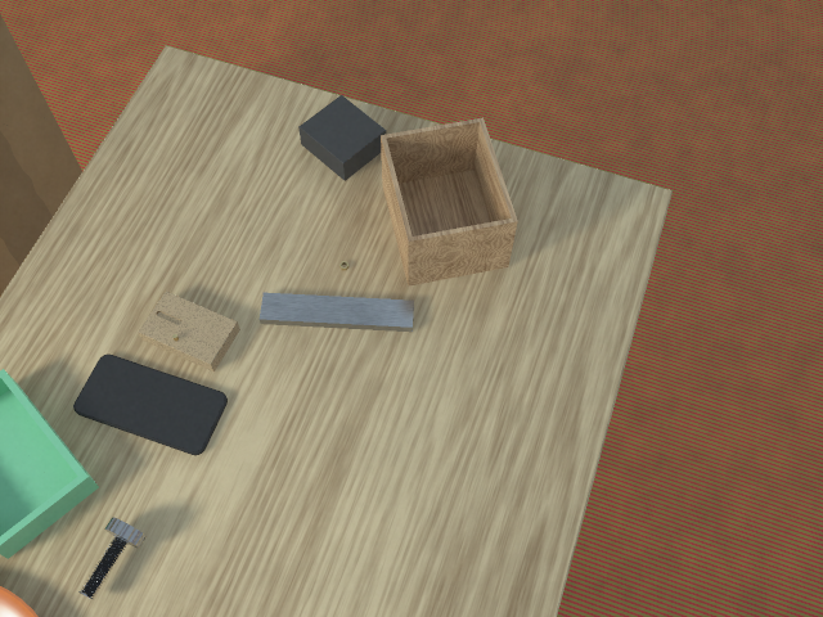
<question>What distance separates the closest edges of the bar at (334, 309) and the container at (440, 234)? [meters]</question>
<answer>0.024 m.</answer>
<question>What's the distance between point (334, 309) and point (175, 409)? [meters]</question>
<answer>0.203 m.</answer>
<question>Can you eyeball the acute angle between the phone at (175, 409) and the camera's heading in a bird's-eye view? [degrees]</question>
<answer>72 degrees.</answer>
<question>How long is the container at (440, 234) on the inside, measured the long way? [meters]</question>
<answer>0.134 m.</answer>
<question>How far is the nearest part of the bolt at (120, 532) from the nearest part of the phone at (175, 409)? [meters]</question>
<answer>0.089 m.</answer>
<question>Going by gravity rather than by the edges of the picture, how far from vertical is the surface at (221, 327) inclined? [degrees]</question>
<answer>90 degrees.</answer>
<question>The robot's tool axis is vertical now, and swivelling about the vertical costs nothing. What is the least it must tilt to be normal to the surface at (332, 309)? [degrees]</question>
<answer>0 degrees.</answer>
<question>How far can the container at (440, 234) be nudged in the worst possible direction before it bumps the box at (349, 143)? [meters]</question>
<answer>0.037 m.</answer>
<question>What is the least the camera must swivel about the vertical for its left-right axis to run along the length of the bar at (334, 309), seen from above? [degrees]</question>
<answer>3 degrees.</answer>
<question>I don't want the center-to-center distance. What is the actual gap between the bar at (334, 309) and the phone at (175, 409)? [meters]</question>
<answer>0.091 m.</answer>
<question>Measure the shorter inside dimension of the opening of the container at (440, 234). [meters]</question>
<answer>0.109 m.</answer>
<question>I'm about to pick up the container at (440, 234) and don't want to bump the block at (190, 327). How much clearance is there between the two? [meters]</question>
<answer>0.196 m.</answer>
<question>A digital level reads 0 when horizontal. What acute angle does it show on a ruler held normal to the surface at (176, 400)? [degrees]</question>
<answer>90 degrees.</answer>
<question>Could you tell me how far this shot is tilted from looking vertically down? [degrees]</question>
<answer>28 degrees.</answer>
